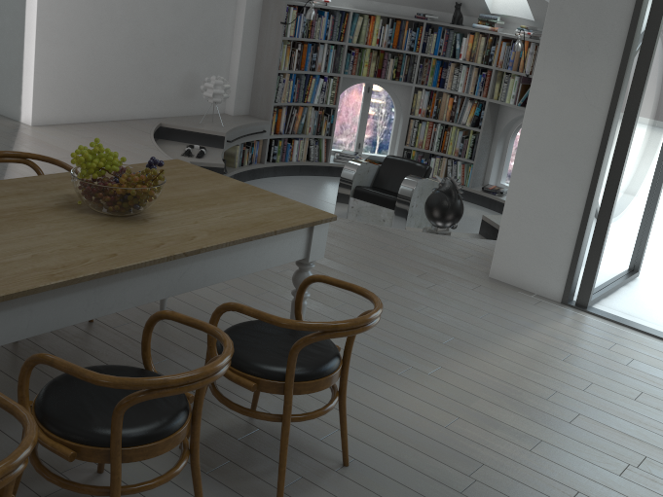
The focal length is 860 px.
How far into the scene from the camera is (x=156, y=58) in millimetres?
8947

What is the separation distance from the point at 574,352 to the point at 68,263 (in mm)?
3036

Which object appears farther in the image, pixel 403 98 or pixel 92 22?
pixel 403 98

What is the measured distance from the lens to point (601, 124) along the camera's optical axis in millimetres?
5213

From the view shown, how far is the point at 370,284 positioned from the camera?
535cm

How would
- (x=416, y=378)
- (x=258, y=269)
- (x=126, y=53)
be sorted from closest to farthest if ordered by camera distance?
(x=258, y=269) → (x=416, y=378) → (x=126, y=53)

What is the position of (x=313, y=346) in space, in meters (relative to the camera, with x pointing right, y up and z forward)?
(-0.07, -0.36, 3.21)

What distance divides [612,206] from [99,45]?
529cm

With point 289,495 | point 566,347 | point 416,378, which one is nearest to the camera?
point 289,495

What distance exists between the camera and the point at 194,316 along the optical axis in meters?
4.50

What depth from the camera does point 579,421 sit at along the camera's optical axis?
4.04 meters

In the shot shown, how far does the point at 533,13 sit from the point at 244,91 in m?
3.42

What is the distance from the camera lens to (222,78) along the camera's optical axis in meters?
9.13

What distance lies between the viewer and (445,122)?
34.7 feet

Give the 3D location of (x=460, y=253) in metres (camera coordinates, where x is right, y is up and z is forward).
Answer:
(0.94, -0.03, 6.25)

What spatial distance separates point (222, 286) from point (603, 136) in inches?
96.3

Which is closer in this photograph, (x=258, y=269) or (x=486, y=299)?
(x=258, y=269)

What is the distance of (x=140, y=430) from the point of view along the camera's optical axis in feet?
8.24

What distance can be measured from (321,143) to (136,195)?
7.55m

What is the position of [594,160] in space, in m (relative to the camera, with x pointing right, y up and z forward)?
(1.61, 0.54, 5.28)

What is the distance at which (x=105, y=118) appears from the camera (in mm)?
8656

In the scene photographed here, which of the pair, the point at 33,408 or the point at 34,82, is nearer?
the point at 33,408

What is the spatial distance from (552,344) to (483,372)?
0.69 metres
